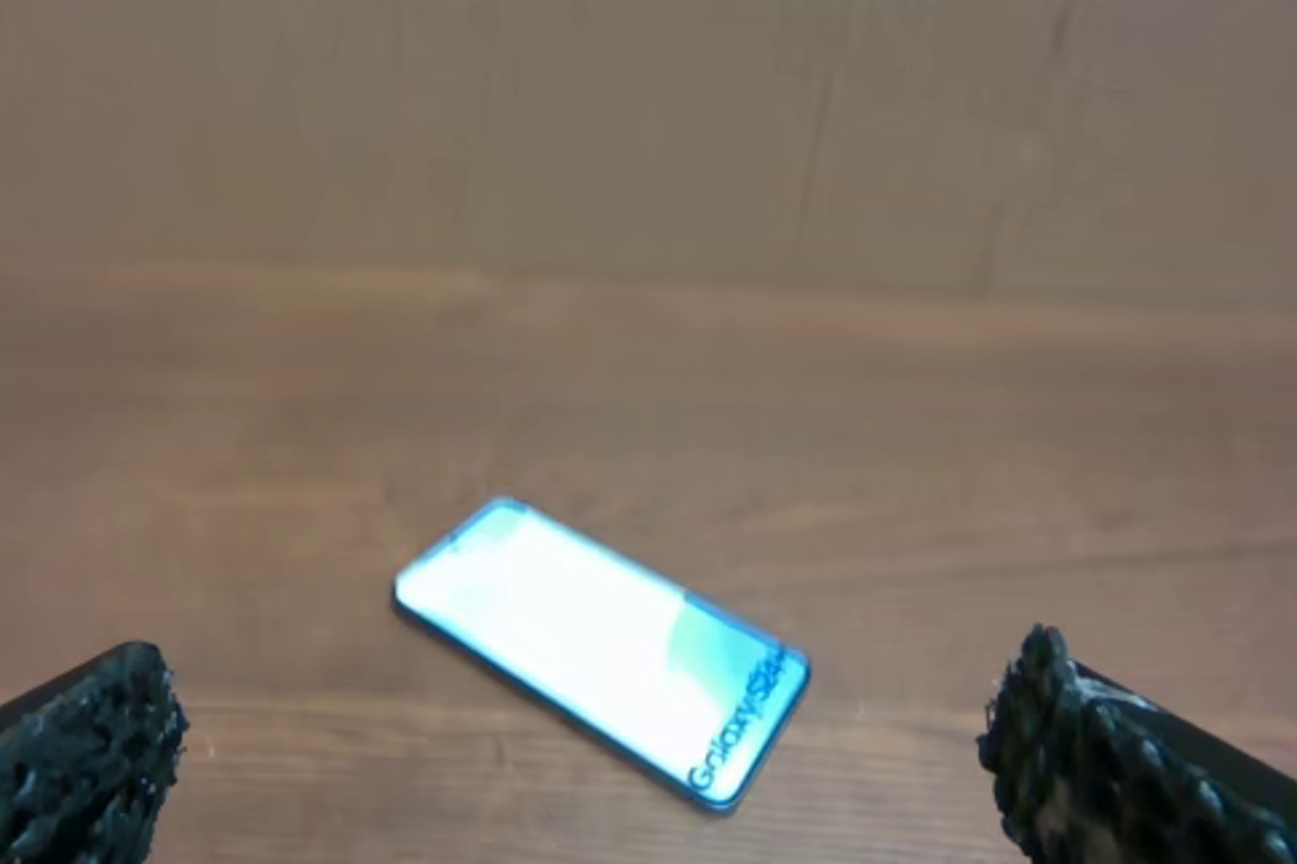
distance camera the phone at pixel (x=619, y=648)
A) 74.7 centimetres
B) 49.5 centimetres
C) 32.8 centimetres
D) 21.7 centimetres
C

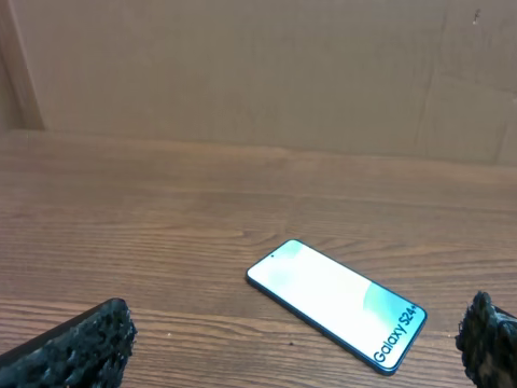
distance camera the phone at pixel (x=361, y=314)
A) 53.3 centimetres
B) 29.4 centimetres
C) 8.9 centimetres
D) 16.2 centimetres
B

